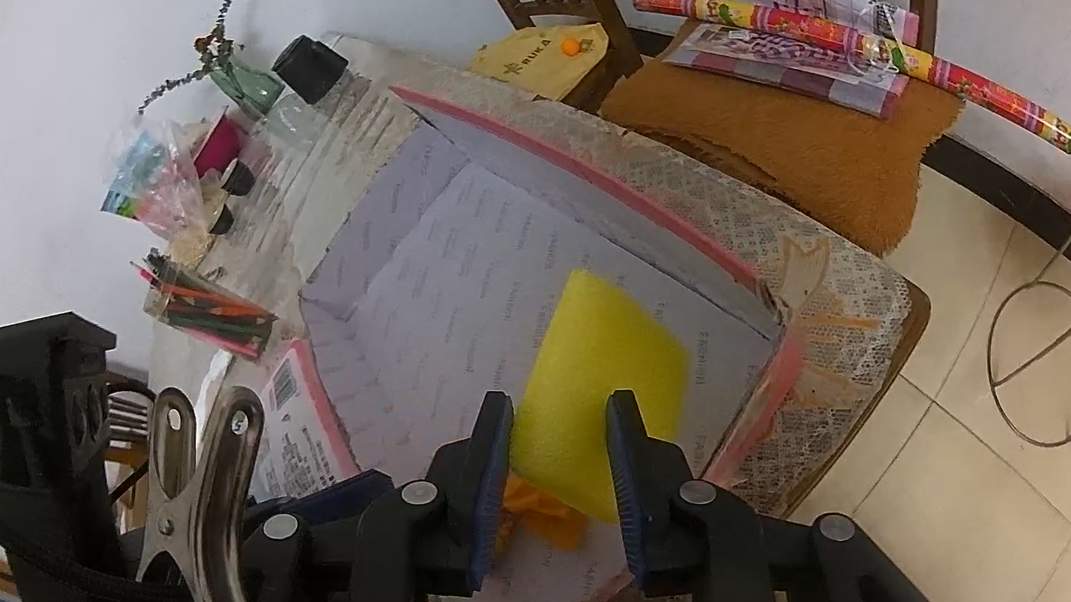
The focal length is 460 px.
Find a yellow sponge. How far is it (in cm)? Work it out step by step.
Position in the image: (606, 368)
Edges: (563, 503), (643, 306)
Size in pixels = sqrt((643 - 563)**2 + (503 - 306)**2) = 213 px
True size ~ 6.5 cm
Distance = focal length * true size / size in pixels = 460 * 6.5 / 213 = 14.0 cm
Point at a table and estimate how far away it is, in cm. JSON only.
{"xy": [849, 270], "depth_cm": 17.9}
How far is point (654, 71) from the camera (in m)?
0.697
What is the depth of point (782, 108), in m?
0.545
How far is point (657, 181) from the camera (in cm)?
25.3
